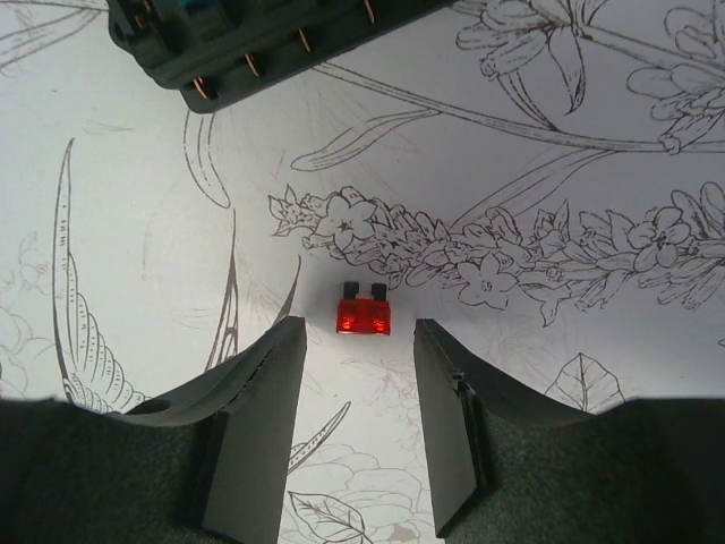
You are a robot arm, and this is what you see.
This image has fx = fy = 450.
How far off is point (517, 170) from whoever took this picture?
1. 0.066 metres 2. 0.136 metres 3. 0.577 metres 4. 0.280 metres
2. 0.136 metres
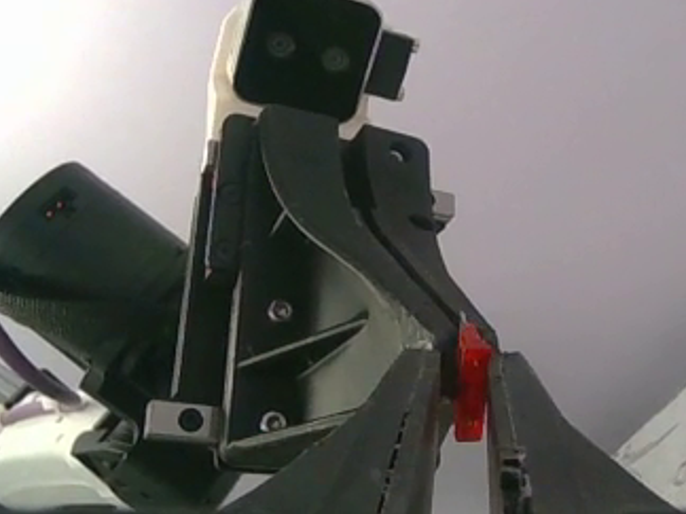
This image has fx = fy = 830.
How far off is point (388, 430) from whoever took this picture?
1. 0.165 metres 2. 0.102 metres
2. 0.102 metres
